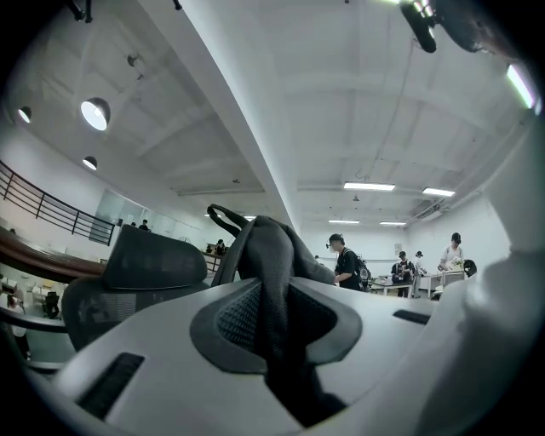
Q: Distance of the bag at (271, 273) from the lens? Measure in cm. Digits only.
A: 10
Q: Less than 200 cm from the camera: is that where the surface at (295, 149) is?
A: no
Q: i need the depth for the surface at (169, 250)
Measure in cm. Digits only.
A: 35
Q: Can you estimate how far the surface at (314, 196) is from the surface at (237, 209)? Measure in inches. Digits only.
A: 141
